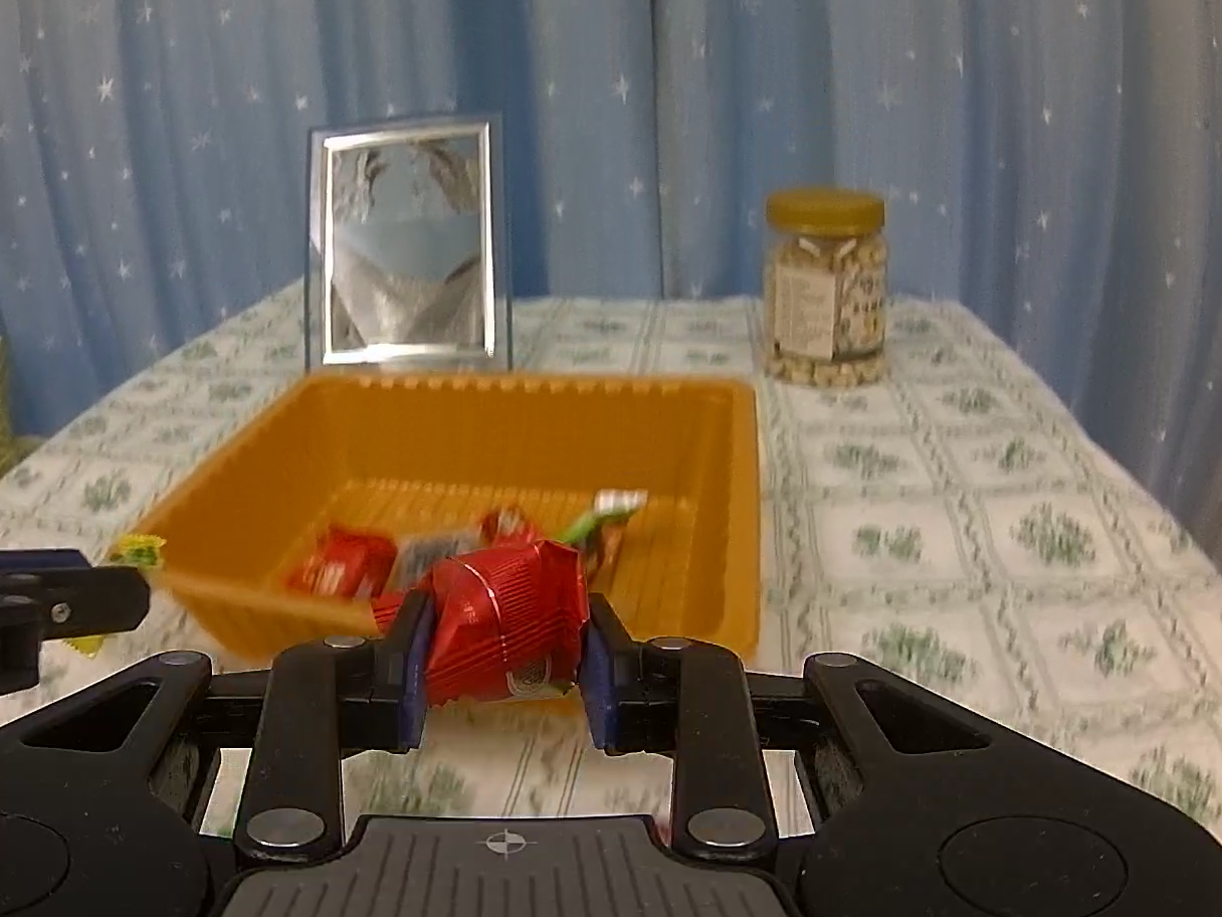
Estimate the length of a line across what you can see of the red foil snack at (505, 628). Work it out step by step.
Real size ≈ 2.7 cm
Endpoints: (499, 547), (510, 696)
Apparent size = √((510 − 499)² + (696 − 547)²) = 149 px
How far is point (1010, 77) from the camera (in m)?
0.647
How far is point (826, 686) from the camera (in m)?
0.080
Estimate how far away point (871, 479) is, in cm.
41.1
